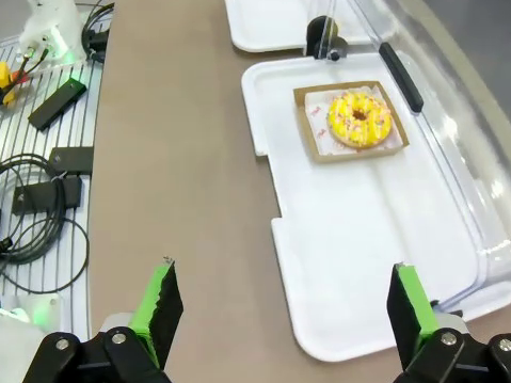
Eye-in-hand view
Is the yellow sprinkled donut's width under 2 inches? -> no
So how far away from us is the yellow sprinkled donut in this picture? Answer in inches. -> 21.2 inches, roughly.
